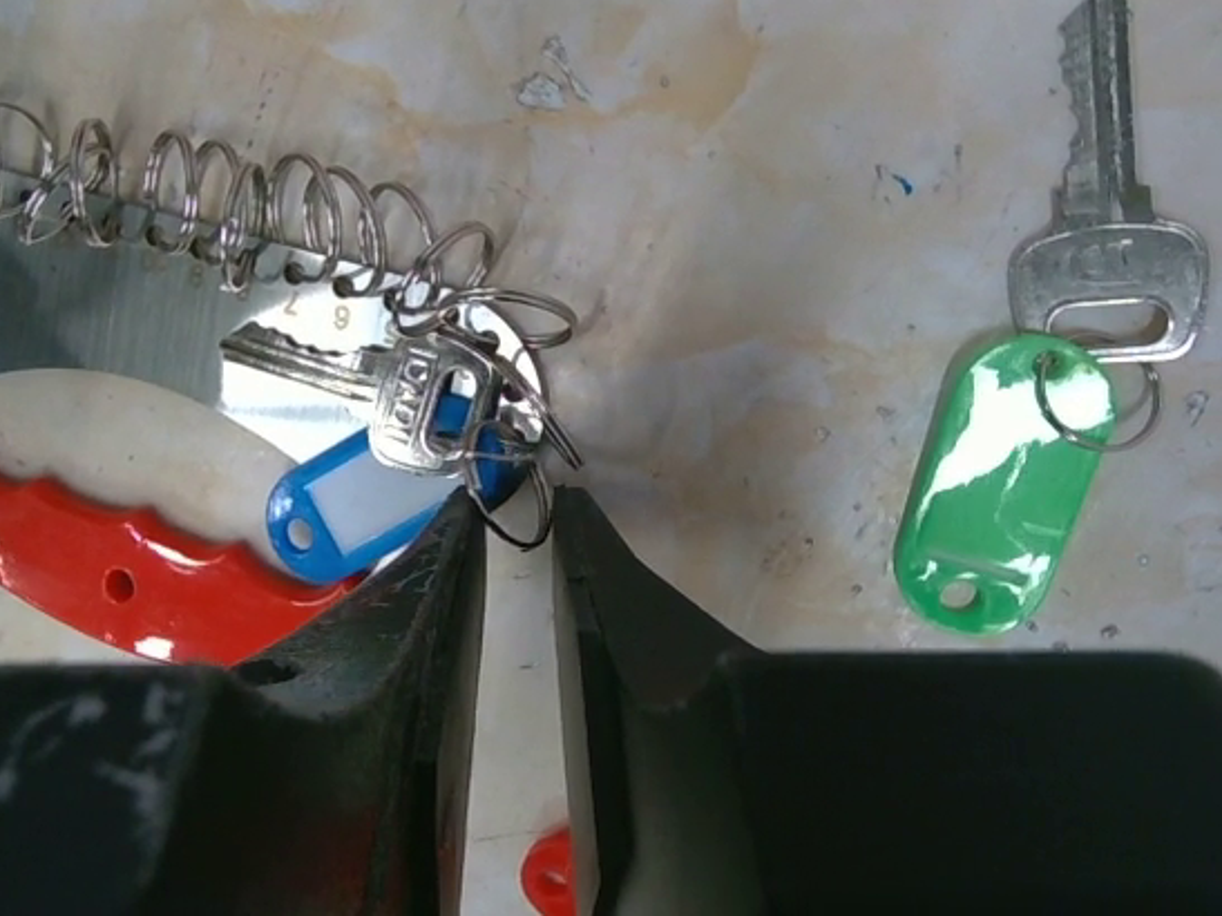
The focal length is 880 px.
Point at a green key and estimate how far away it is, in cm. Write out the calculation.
Pixel: (999, 485)
Edges: (943, 623), (1056, 339)
Span in the image = √((1056 - 943)² + (623 - 339)²) = 306 px
Real span ≈ 4.8 cm
Distance from the camera = focal length × real span / span in the image = 880 × 4.8 / 306 = 13.8 cm
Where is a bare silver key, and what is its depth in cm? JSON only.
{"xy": [1104, 251], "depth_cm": 12.6}
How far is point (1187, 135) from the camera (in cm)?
12.2
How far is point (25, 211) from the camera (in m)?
0.17
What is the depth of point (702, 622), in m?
0.09
